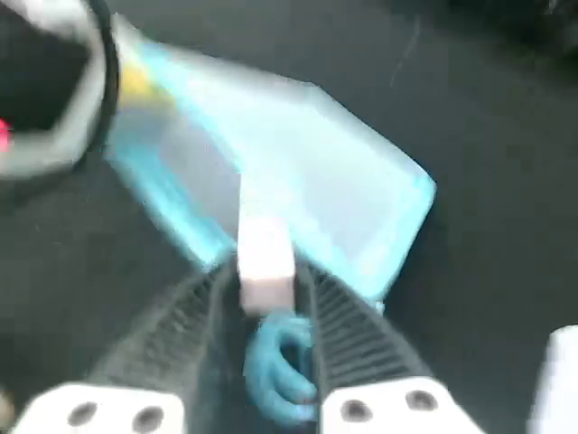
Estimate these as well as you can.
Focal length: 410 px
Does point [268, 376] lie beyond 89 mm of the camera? Yes
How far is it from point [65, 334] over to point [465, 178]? Around 287 mm.
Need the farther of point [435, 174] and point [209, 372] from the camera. That's point [435, 174].
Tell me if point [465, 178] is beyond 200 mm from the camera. Yes
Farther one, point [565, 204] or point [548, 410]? It's point [565, 204].
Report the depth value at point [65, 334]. The depth is 225 mm.
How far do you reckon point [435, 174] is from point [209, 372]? Around 265 mm, point to point.
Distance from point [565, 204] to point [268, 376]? 292 mm or so.
